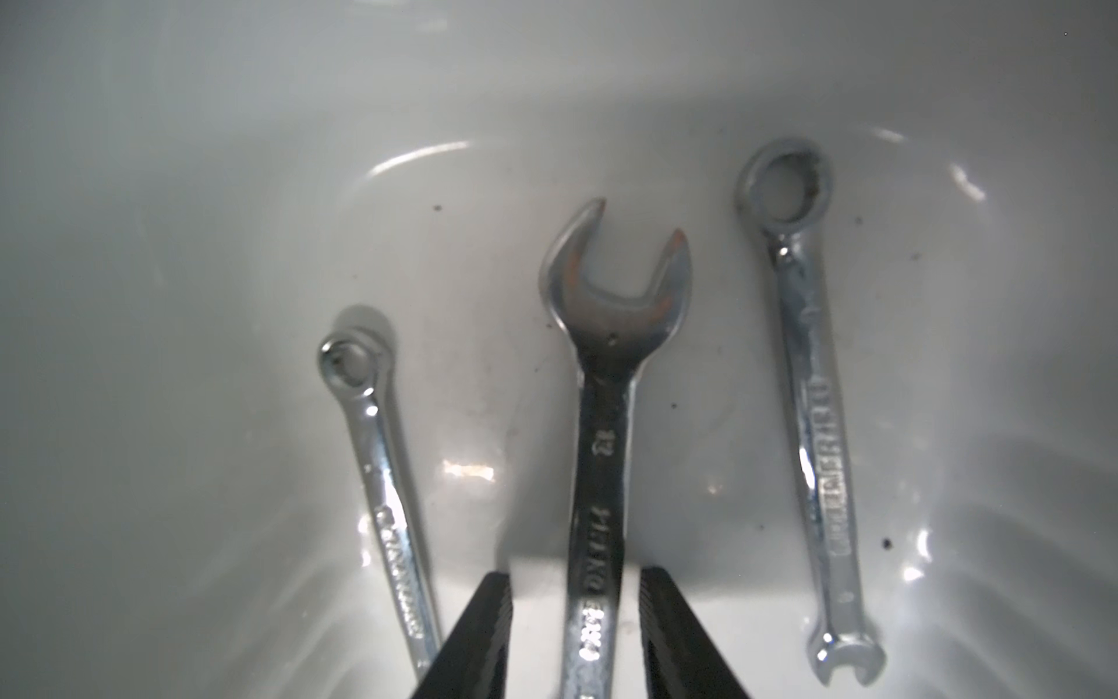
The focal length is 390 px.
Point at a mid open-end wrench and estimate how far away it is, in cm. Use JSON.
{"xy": [605, 375], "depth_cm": 7.8}
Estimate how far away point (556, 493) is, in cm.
9.1
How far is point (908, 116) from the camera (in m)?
0.066
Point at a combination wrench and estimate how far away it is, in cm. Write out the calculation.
Position in the image: (817, 435)
Edges: (778, 141), (837, 669)
Apparent size = sqrt((837 - 778)^2 + (669 - 141)^2) = 531 px
True size ≈ 12.0 cm
Distance = focal length * true size / apparent size = 390 * 12.0 / 531 = 8.8 cm
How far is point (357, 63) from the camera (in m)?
0.065
